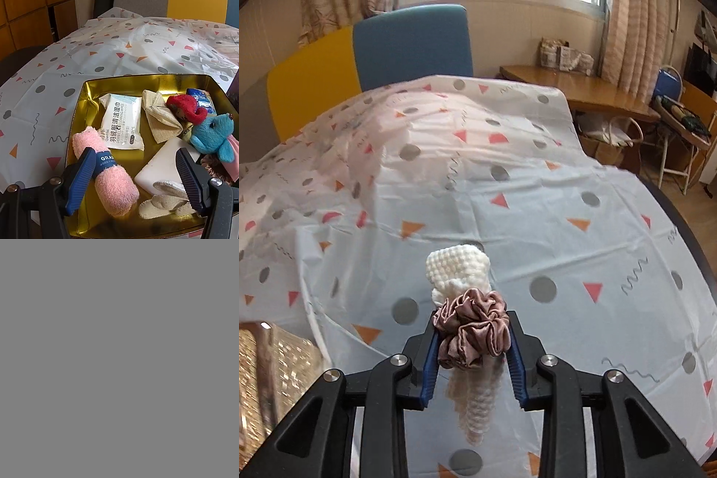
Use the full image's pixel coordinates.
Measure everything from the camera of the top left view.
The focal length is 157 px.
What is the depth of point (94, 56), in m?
0.465
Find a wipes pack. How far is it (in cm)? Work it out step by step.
Pixel: (122, 125)
Opposite edges: (101, 121), (140, 122)
Apparent span = sqrt((140 - 101)^2 + (122 - 121)^2) = 39 px
Real span ≈ 6.2 cm
Distance = focal length * real span / apparent span = 157 * 6.2 / 39 = 25.0 cm
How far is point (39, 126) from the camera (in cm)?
28.5
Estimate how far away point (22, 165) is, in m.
0.216
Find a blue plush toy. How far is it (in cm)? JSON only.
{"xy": [218, 137], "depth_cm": 19.8}
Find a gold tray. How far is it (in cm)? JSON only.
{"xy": [136, 82], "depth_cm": 32.6}
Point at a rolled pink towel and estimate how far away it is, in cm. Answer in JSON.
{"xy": [108, 182], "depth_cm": 16.4}
